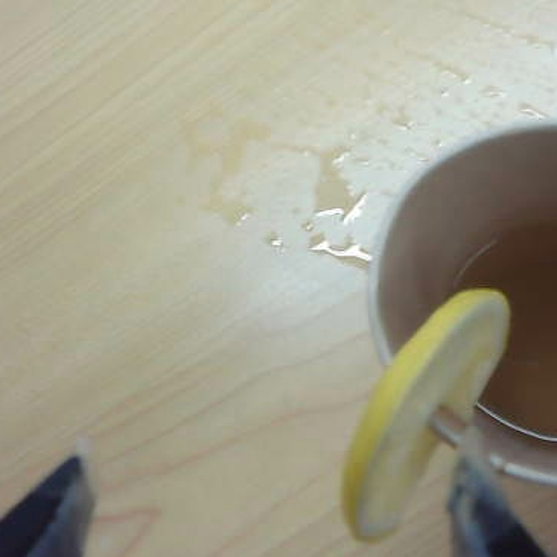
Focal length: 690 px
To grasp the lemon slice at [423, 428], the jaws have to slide right.
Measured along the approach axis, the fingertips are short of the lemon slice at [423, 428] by 3.3 centimeters.
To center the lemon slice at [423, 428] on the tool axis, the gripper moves 2.7 centimeters to the right and 2.4 centimeters down.
